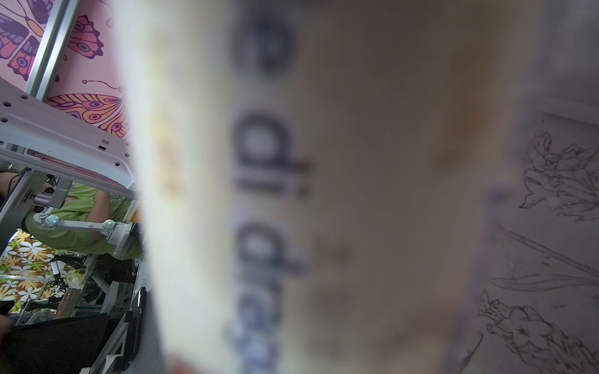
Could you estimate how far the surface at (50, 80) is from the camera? 48.3 centimeters
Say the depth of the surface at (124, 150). 33.8 centimeters
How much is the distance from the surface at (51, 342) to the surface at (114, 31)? 98.1 centimeters
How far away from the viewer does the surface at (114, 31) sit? 49.1 centimeters
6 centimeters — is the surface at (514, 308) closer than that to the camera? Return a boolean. false
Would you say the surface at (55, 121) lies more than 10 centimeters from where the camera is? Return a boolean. true
